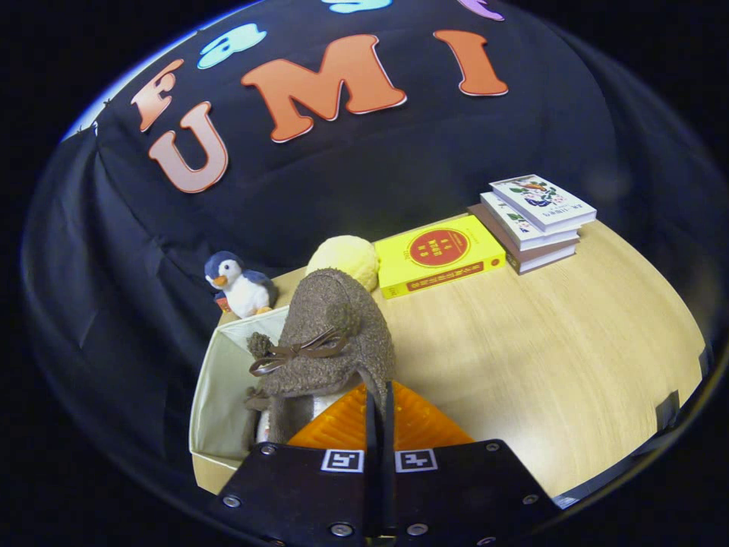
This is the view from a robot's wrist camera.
The yellow book located at 439,254 sits deeper in the scene than the wooden table located at 557,365, by 246 mm.
Relative to the camera, the penguin plush located at 239,285 sits at a depth of 575 mm.
The yellow plush ball located at 344,258 appears at a camera distance of 496 mm.
Looking through the camera, the brown fuzzy shoe located at 336,334 is about 151 mm away.
Measured point to point, the yellow book located at 439,254 and the penguin plush located at 239,285 are 486 mm apart.
Comparing the spot at pixel 515,366 and the spot at pixel 364,362, the more distant object is the spot at pixel 515,366.
Of the spot at pixel 570,238 and the spot at pixel 468,224, the lower depth value goes to the spot at pixel 570,238.
